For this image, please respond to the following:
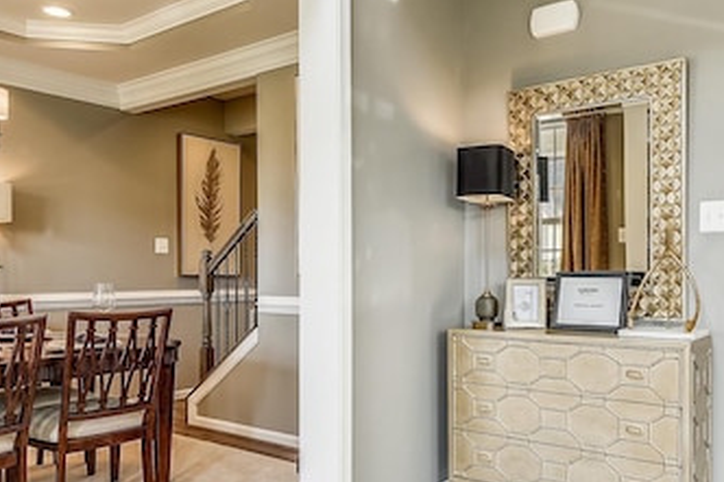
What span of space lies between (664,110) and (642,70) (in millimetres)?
202

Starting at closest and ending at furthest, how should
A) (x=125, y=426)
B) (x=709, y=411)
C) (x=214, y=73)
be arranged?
(x=709, y=411) → (x=125, y=426) → (x=214, y=73)

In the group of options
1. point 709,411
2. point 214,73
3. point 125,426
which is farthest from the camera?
point 214,73

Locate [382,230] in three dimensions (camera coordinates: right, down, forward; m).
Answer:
(0.10, -0.04, 2.88)

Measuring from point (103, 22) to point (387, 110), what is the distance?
2605 mm

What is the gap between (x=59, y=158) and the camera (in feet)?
17.9

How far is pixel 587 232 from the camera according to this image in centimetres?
299

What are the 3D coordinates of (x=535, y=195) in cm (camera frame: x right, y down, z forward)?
(85, -22, 317)

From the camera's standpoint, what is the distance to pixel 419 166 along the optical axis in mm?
3121

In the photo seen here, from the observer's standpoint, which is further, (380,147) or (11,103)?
(11,103)

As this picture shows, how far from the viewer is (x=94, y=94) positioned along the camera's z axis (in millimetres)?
5672

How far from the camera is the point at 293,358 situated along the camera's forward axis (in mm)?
4392

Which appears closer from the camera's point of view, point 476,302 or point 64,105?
point 476,302

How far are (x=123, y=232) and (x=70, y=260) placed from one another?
52cm

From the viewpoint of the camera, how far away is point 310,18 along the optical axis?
9.07ft

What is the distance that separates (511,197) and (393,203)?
2.00 feet

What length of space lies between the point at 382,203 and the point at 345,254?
0.35m

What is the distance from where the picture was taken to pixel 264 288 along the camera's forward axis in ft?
15.2

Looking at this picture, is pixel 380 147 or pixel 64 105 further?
pixel 64 105

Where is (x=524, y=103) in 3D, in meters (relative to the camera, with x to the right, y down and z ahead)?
(0.79, -0.66, 3.21)

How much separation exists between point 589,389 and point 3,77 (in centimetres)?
474

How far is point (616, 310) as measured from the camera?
2670mm

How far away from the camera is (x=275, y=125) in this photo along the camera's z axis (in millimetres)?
4697
